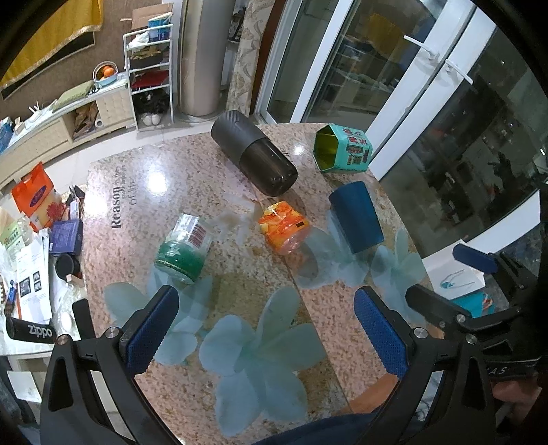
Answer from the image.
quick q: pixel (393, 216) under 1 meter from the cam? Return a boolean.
True
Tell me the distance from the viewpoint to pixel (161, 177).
I'd say 33.6 centimeters.
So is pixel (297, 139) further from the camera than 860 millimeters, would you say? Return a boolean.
False
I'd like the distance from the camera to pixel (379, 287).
Somewhere near 34.0 centimeters.
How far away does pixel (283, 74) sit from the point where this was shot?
Around 126.8 centimeters.
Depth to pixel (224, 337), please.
Pixel (224, 337) sits about 25.2 centimeters away.
